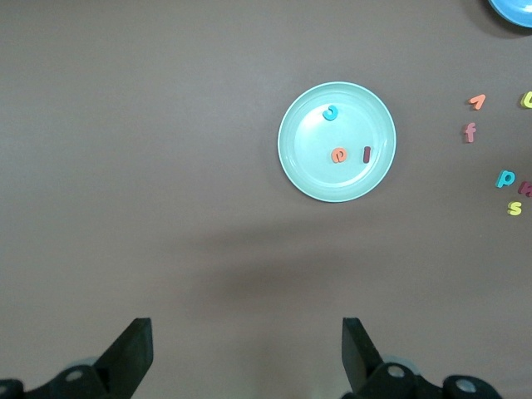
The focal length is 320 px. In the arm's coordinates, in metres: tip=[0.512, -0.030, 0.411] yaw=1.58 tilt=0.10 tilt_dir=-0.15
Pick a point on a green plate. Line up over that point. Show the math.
Green plate: at (302, 162)
Spot straight below the gripper: (266, 193)
Offset right in the picture: about 0.065 m
Offset up in the picture: about 0.054 m
Picture right, in the arm's axes = (cos(yaw), sin(yaw)) = (cos(1.58), sin(1.58)) = (-0.009, 1.000)
Picture up, in the arm's axes = (-sin(yaw), cos(yaw)) = (-1.000, -0.009)
Move = offset right * picture right + offset up * picture up = 0.065 * (-0.009, 1.000) + 0.054 * (-1.000, -0.009) = (-0.055, 0.065) m
Goal = tip + move = (0.512, -0.030) + (-0.055, 0.065) = (0.457, 0.035) m
Distance to move = sqrt((-0.055)^2 + 0.065^2) = 0.085 m
Lined up before moving (within 0.02 m)? 0.085 >= 0.02, so no
